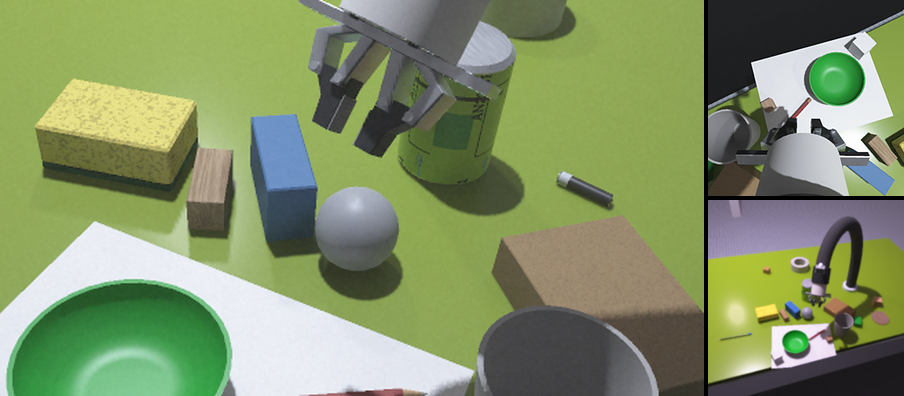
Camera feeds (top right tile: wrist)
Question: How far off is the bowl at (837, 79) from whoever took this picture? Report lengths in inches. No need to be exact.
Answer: 14 in

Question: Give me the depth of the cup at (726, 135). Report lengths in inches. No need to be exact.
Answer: 13 in

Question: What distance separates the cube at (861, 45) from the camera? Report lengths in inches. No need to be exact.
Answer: 13 in

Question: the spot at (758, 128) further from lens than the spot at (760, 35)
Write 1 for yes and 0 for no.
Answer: 0

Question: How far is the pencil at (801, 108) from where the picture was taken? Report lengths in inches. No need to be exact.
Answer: 14 in

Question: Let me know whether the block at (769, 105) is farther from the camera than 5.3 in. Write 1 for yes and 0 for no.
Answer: 1

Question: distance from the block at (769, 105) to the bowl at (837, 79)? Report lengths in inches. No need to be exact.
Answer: 7 in

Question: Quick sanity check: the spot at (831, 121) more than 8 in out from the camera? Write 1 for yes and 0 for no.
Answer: 1

